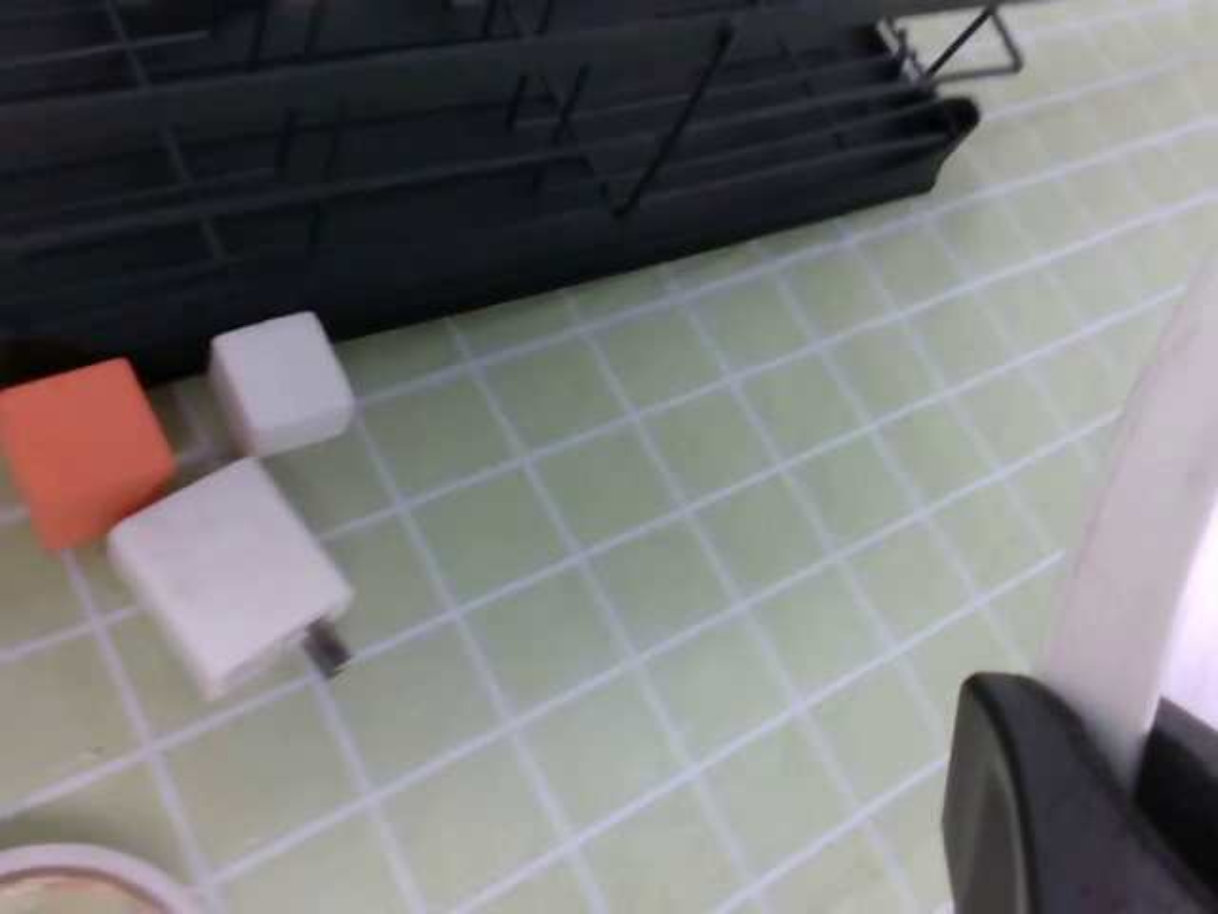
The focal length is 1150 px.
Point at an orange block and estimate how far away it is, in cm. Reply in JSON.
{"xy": [80, 450], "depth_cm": 31.3}
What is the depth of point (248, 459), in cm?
33.7
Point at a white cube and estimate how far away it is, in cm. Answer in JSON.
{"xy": [280, 381], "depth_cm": 35.1}
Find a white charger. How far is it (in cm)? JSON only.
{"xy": [229, 570], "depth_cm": 32.0}
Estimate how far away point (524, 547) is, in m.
0.385
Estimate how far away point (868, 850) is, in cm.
38.0
